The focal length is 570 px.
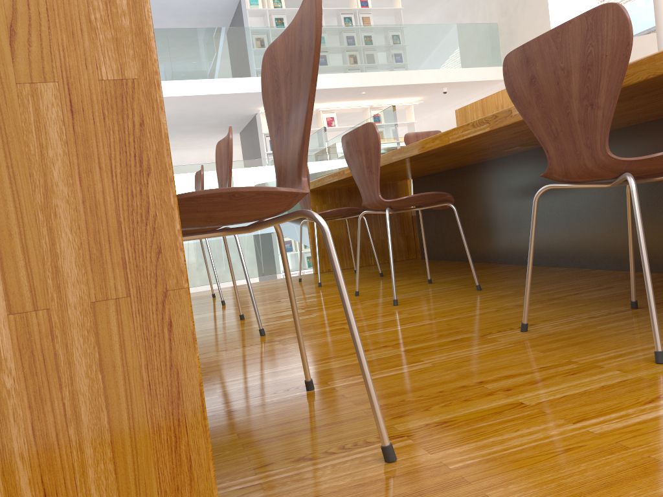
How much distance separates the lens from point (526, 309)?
146 centimetres

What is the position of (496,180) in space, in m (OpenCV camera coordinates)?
(0.86, -0.36, 3.00)

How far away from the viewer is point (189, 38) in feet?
26.9

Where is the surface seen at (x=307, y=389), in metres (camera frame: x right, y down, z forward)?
(-0.05, 0.29, 1.19)

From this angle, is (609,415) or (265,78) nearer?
(609,415)

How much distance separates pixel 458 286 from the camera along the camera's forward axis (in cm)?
243

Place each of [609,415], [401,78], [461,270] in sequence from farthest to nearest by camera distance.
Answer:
[401,78] > [461,270] > [609,415]

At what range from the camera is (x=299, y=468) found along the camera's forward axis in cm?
82

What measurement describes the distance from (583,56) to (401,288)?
5.08ft

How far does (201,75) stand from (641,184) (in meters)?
7.18

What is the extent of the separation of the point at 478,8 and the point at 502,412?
10841mm

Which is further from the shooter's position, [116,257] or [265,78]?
[265,78]

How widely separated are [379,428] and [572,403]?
0.35 m

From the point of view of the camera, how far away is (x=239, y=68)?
843cm

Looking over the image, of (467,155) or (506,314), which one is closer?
(506,314)

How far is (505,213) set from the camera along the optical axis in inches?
117

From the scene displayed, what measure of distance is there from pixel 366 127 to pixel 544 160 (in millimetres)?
962

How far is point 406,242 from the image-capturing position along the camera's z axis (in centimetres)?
406

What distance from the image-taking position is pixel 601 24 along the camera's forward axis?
1.11 metres

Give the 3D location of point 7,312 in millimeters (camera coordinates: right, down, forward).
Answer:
(-202, 40, 358)

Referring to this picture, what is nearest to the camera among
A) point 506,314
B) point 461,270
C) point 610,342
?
point 610,342

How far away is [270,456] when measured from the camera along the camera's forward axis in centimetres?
87

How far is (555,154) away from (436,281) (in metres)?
1.40
